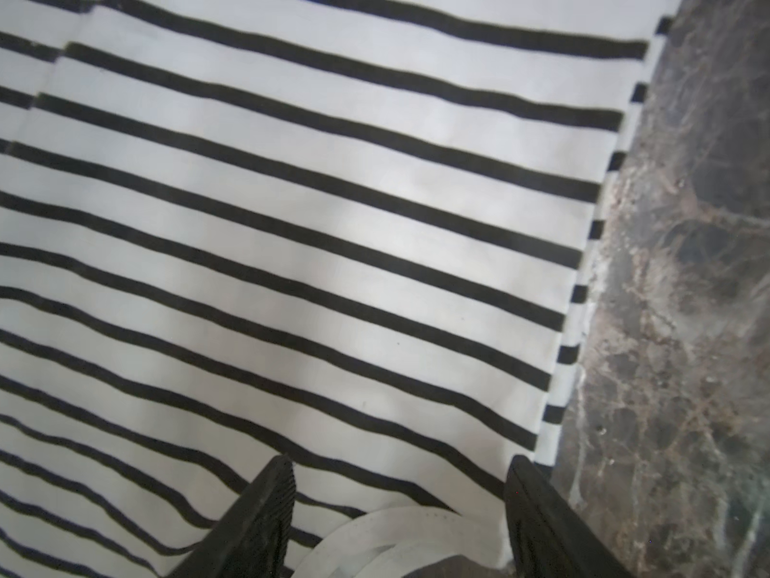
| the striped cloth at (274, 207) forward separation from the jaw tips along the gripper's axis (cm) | 5.5 |
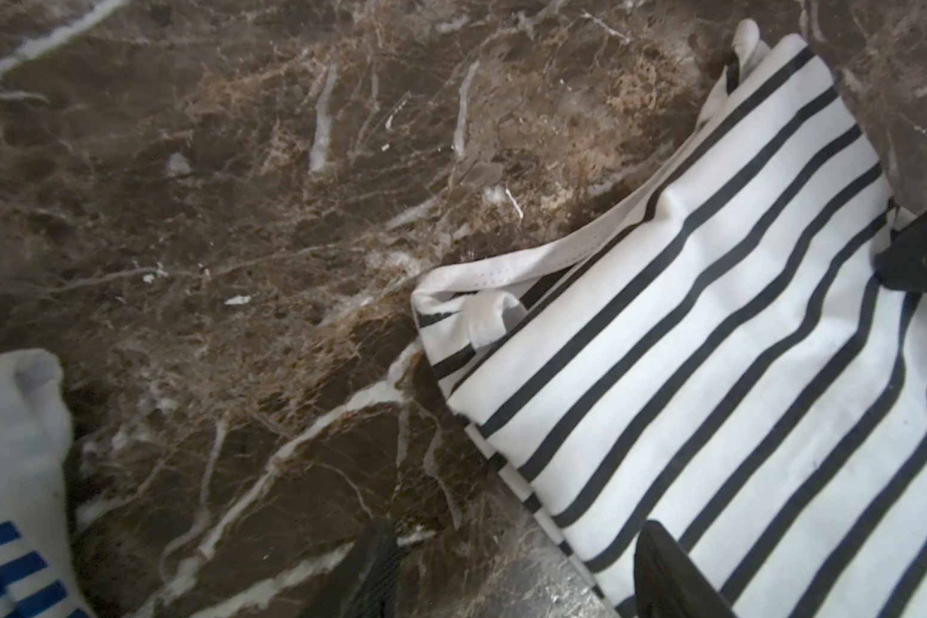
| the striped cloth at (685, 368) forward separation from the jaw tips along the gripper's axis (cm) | 5.6 |
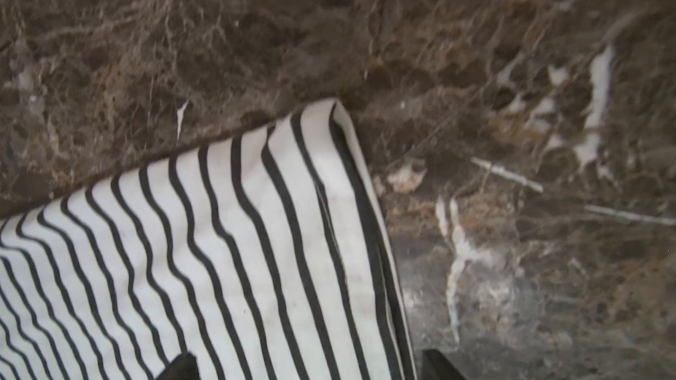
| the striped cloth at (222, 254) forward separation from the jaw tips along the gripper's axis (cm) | 7.8 |
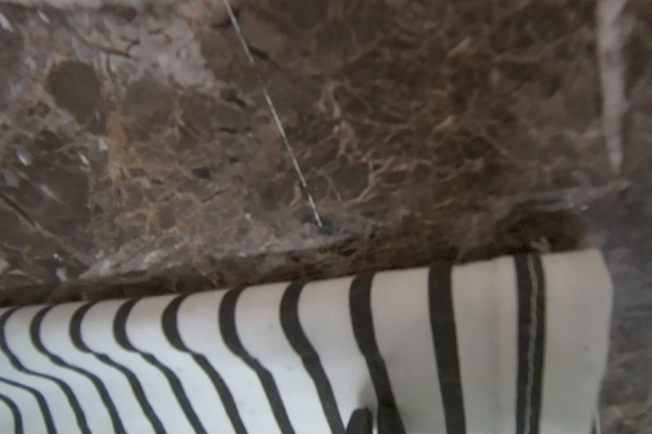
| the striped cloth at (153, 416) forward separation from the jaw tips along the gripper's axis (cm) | 1.6 |
